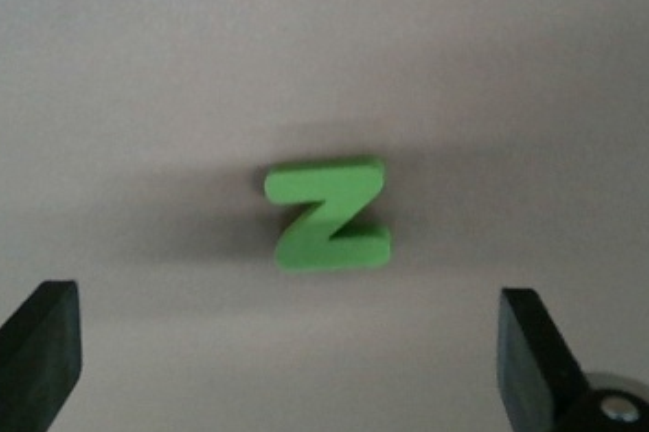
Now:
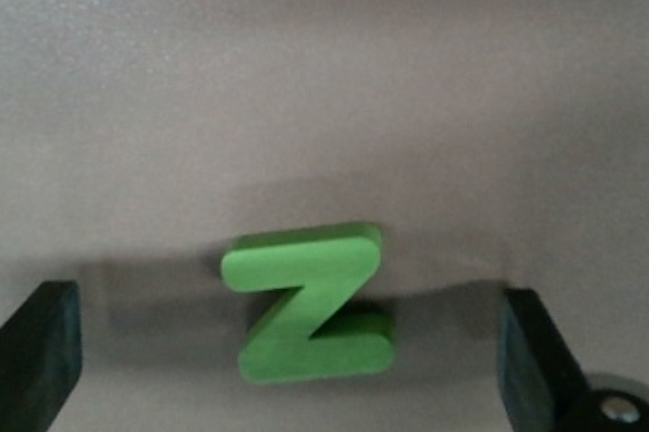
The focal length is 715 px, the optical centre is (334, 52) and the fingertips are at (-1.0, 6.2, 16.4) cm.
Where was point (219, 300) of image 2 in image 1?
[257, 203]
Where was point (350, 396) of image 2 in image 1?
[357, 284]
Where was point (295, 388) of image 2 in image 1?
[317, 276]
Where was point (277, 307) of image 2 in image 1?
[305, 215]
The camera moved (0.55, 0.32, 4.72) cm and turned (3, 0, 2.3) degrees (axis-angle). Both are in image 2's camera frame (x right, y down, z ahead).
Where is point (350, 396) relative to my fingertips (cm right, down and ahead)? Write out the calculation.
Same point in image 1: (357, 284)
Lens distortion: small
Corrected for the turn = (357, 284) rotated by (-3, 0, -2.3) degrees = (368, 325)
Parallax in y = 325 - 396 = -71 px
Pixels from centre = 325 - 52 = 273 px
Depth = (focal length × move down - pixels from centre × move ahead) / parallax = (715 × 0.32 - 273 × 4.72) / (-71) = (228.8 - 1288.56) / (-71) = -1059.76 / (-71) = 14.9 cm
Right of the camera = (x - centre x) × depth / focal length = (350 - 334) × 14.9 / 715 = 0.3 cm
Down from the camera = (y - centre y) × depth / focal length = (396 - 52) × 14.9 / 715 = 7.2 cm
From the fingertips = (right, down, depth) - fingertips = (0.3, 7.2, 14.9) - (-1.0, 6.2, 16.4) = (1.3, 1.0, -1.5) cm
If I closed now, would that point be between the fingertips? yes
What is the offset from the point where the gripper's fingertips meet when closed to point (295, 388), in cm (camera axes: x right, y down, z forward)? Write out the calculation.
Same point in image 1: (317, 276)
Lens distortion: small
Corrected for the turn = (317, 276) rotated by (-3, 0, -2.3) degrees = (327, 318)
Parallax in y = 318 - 388 = -70 px
Pixels from centre = 318 - 52 = 266 px
Depth = (focal length × move down - pixels from centre × move ahead) / parallax = (715 × 0.32 - 266 × 4.72) / (-70) = (228.8 - 1255.52) / (-70) = -1026.72 / (-70) = 14.7 cm
Right of the camera = (x - centre x) × depth / focal length = (295 - 334) × 14.7 / 715 = -0.8 cm
Down from the camera = (y - centre y) × depth / focal length = (388 - 52) × 14.7 / 715 = 6.9 cm
From the fingertips = (right, down, depth) - fingertips = (-0.8, 6.9, 14.7) - (-1.0, 6.2, 16.4) = (0.2, 0.7, -1.7) cm
If I closed now, would that point be between the fingertips? yes
